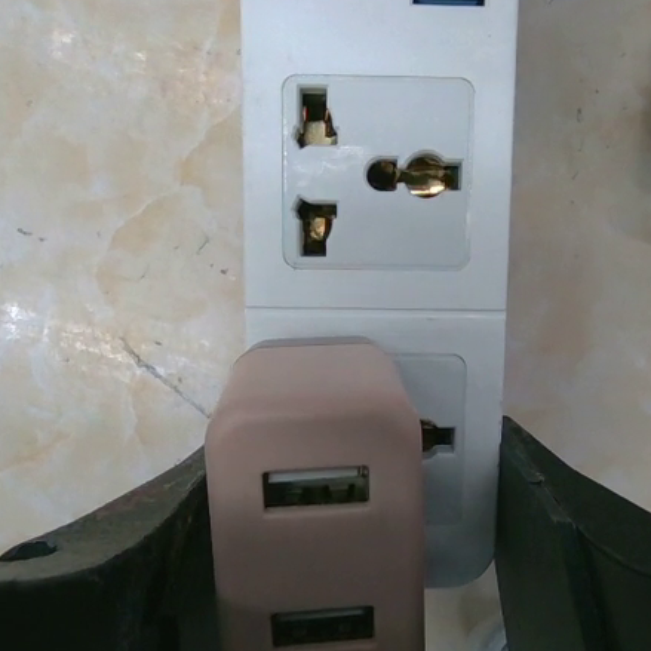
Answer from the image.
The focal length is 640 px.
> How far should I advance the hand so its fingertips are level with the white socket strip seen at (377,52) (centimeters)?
Around 2.5 centimetres.
